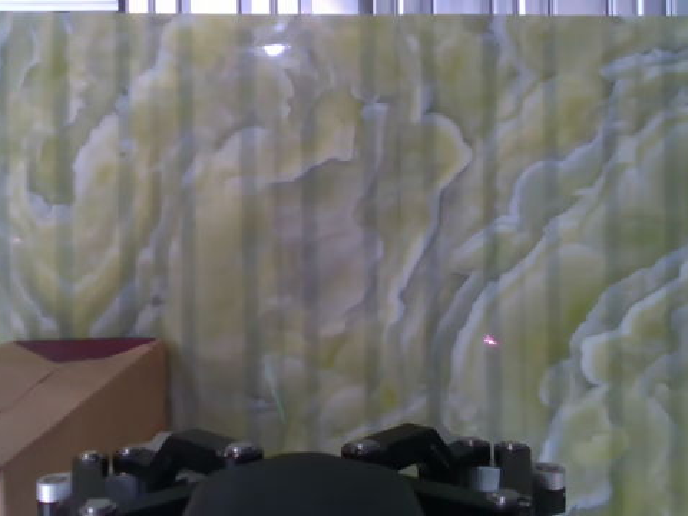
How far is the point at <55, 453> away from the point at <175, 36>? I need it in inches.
11.3 in.
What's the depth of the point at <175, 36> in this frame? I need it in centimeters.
41.3 cm.
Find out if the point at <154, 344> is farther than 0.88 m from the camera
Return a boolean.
False
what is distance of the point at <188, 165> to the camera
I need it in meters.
0.414 m.
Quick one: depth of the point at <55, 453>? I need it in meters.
0.216 m.
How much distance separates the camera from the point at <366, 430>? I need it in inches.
16.7 in.
